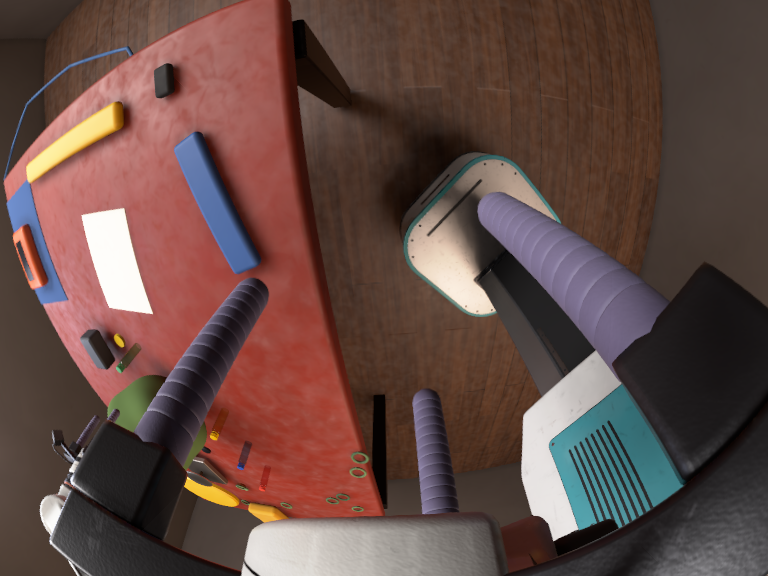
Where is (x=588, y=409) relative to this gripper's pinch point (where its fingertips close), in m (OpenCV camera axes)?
(0.236, 0.133, 0.119)

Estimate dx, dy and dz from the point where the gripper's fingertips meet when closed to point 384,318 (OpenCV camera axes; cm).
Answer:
(-0.1, 13.5, 123.2)

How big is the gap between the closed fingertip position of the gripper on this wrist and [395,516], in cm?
11.0

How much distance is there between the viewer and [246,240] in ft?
1.226

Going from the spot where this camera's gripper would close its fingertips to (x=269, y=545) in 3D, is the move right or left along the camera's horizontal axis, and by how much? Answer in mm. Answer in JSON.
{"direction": "left", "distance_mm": 21}

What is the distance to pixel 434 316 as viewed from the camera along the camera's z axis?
1.370 metres

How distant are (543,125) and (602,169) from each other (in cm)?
38.4

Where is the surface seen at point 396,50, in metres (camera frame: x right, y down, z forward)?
(0.046, -0.867, 0.810)

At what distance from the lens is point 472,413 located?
1768mm

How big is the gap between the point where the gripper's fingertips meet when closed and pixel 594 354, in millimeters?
315

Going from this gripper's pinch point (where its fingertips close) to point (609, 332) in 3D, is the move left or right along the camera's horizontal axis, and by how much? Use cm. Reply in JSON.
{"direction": "right", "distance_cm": 3.5}

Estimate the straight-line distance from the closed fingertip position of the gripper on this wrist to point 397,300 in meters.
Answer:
1.186

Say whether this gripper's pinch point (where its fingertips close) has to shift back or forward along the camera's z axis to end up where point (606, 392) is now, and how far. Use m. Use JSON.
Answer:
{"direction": "forward", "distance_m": 0.111}

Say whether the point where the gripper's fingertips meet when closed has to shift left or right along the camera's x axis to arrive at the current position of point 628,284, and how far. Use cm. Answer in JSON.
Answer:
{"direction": "right", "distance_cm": 4.1}

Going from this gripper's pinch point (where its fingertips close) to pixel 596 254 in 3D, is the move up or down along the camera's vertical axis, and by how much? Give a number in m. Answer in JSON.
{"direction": "up", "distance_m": 0.017}

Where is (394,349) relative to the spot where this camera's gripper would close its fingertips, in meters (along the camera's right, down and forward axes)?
(0.051, 0.307, 1.328)

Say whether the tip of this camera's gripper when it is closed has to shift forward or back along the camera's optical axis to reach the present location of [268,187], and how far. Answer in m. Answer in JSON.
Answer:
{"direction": "forward", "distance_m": 0.215}

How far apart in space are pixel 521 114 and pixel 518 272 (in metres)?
0.661

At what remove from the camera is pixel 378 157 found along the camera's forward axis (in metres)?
1.018

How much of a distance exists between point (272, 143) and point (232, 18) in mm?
207
